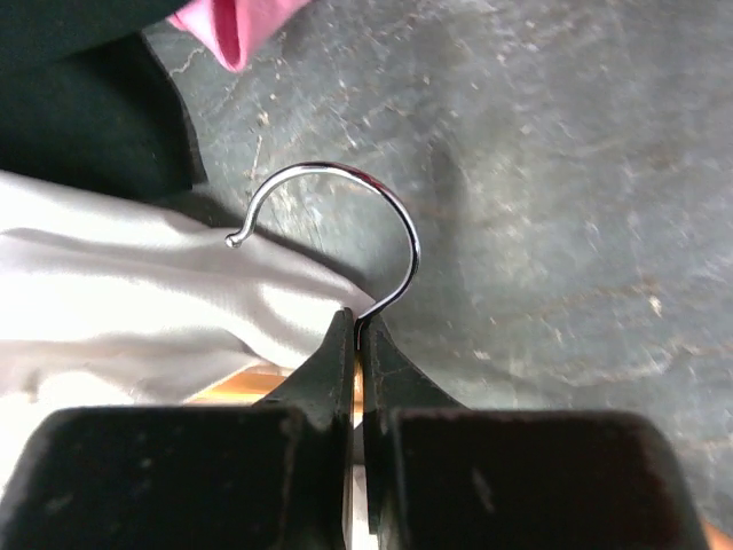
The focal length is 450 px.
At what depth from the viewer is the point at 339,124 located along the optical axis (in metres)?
0.14

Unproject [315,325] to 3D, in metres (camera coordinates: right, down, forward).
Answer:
(-0.017, 0.017, 0.152)

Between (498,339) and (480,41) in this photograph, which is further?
(498,339)

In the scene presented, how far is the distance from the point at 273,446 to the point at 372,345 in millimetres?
78

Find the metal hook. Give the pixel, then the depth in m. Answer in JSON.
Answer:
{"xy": [412, 258], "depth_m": 0.153}

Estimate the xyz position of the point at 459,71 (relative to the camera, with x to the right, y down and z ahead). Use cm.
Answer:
(2.8, -6.2, 13.4)

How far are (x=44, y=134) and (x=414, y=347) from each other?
0.14m

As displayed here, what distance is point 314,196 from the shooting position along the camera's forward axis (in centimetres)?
15.3

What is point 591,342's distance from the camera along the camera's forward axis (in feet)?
0.51

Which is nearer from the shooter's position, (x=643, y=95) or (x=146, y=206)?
(x=643, y=95)

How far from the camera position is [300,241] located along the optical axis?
0.16 metres

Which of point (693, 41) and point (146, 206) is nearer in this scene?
point (693, 41)

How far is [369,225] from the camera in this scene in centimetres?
15.3

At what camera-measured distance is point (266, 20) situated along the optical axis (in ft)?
0.39

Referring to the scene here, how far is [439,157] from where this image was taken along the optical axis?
14.3 cm

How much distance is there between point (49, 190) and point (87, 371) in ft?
0.20

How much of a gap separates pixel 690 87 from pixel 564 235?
2.09 inches

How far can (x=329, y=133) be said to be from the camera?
5.72 inches
